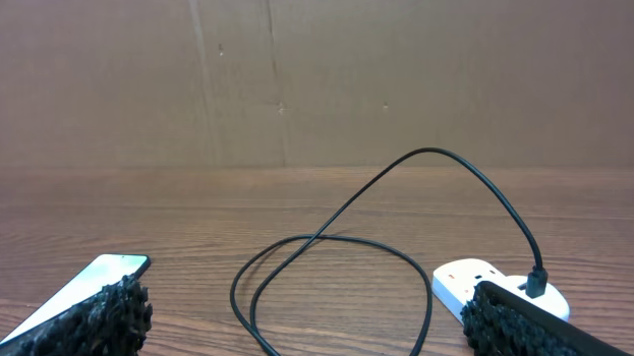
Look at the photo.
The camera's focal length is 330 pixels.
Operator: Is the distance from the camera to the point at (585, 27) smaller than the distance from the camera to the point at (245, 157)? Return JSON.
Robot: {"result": true}
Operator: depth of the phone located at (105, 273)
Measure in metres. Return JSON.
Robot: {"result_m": 0.39}
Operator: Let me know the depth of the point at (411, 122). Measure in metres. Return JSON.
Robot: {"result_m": 0.59}
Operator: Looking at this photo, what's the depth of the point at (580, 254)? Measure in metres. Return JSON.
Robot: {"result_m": 0.37}
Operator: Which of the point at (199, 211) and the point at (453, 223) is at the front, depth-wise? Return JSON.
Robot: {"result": "point at (453, 223)"}
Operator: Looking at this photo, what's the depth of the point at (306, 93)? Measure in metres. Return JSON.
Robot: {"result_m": 0.60}
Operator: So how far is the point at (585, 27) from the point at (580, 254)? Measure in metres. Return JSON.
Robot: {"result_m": 0.34}
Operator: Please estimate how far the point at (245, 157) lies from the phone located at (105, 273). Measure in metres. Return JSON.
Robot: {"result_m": 0.34}
